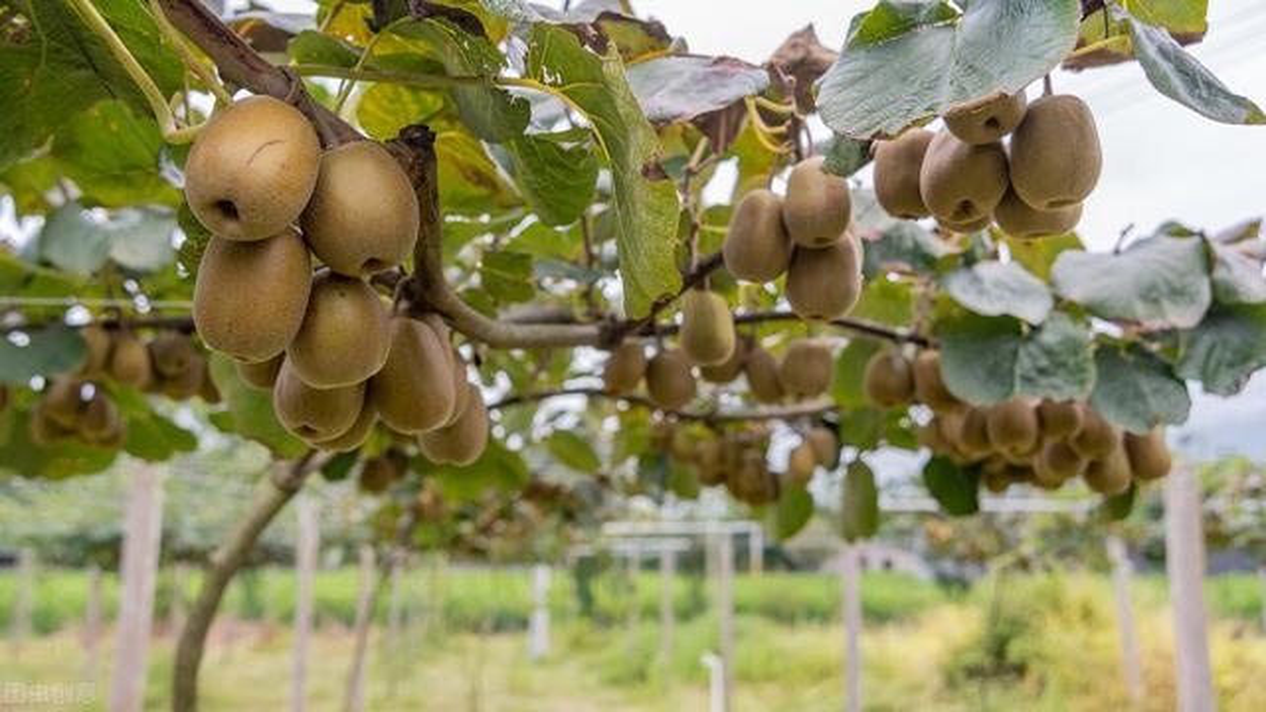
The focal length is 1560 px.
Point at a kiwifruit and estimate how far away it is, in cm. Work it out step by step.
Location: (252, 169)
Opposite edges: (210, 230), (293, 107)
Size in the image = sqrt((293 - 210)^2 + (230 - 107)^2) = 148 px
Physical size ≈ 5.6 cm
Depth = focal length * physical size / size in the image = 1560 * 5.6 / 148 = 59.0 cm
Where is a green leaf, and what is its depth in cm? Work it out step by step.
Location: (624, 159)
Opposite edges: (566, 30), (671, 293)
Size in the image = sqrt((671 - 566)^2 + (293 - 30)^2) = 283 px
Physical size ≈ 12.0 cm
Depth = focal length * physical size / size in the image = 1560 * 12.0 / 283 = 66.1 cm
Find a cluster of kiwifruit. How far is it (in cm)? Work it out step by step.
Location: (331, 303)
Opposite edges: (220, 113), (438, 461)
Size in the image = sqrt((438 - 220)^2 + (461 - 113)^2) = 411 px
Physical size ≈ 16.1 cm
Depth = focal length * physical size / size in the image = 1560 * 16.1 / 411 = 61.1 cm
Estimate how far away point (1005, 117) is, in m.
0.679
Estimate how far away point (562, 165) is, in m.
0.760
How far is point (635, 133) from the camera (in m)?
0.649
